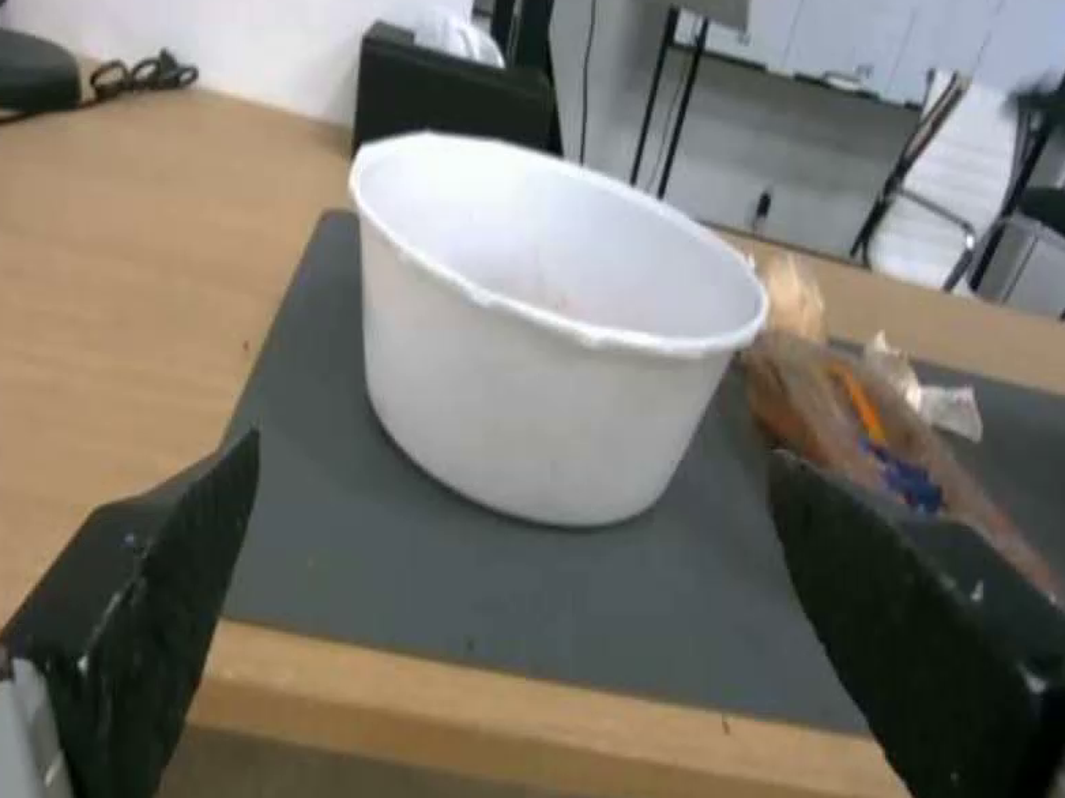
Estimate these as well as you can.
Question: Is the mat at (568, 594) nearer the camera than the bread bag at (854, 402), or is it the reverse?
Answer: the mat

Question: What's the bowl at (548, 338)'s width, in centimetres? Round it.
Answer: 18 cm

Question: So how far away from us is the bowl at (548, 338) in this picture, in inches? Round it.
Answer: 11 in

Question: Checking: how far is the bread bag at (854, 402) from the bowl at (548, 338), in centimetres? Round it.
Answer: 29 cm

